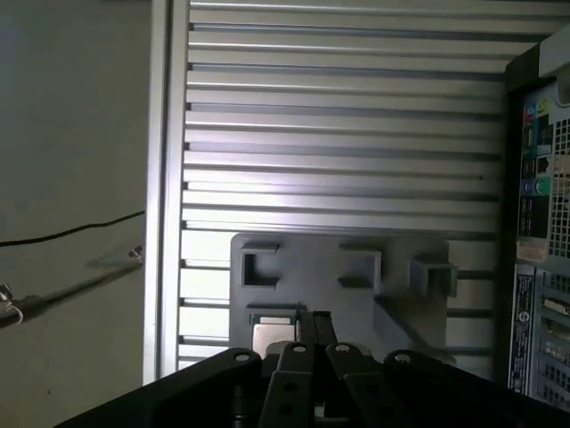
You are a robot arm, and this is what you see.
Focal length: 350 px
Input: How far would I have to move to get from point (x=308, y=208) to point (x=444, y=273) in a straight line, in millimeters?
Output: 141 mm.
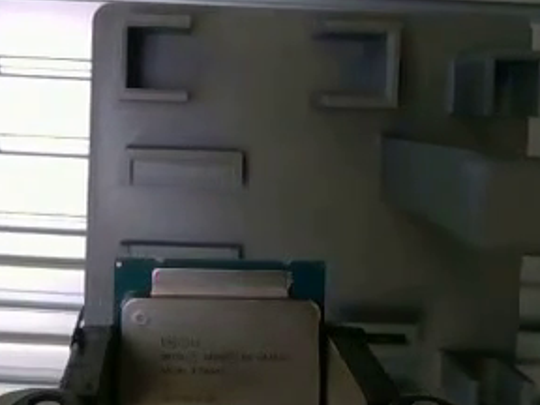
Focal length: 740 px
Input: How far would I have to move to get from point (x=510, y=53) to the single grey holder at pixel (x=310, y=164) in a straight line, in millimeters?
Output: 104 mm.
